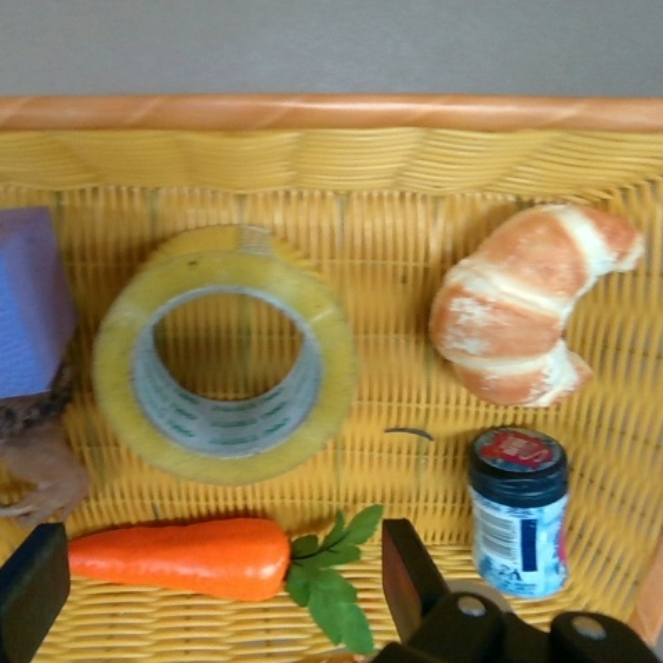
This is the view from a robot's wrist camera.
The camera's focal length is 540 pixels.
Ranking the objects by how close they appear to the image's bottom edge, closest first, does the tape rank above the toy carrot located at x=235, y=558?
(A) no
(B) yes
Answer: A
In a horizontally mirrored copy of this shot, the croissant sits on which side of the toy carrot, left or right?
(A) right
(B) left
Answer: B
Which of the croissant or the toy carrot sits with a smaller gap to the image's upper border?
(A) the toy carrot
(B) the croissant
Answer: B
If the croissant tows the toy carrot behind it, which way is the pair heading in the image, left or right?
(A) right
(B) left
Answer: A
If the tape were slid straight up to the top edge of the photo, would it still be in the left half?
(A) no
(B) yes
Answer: B
